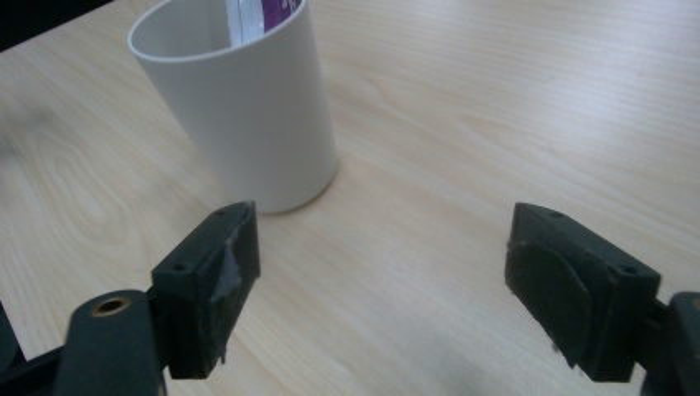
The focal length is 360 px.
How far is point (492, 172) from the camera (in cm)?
19.6
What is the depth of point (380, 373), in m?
0.14
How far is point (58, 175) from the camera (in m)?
0.26
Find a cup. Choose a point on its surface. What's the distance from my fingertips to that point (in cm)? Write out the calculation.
Where the fingertips would meet: at (377, 218), depth ≈ 11.2 cm
Cup: at (241, 93), depth ≈ 13.8 cm
Ahead = object depth - fingertip depth = 13.8 - 11.2 = 2.6 cm
Right of the fingertips ≈ -5.0 cm
Down from the fingertips ≈ -4.7 cm
Total distance = sqrt(ahead^2 + right^2 + down^2) = sqrt(2.6^2 + (-5.0)^2 + (-4.7)^2) = 7.3 cm
